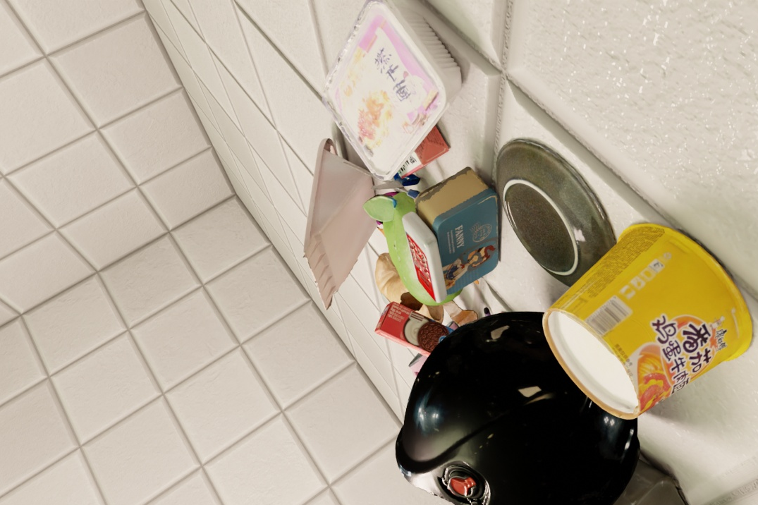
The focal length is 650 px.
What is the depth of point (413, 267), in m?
0.928
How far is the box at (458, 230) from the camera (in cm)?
79.0
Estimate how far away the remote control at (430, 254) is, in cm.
77.8
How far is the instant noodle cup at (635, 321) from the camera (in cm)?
53.2
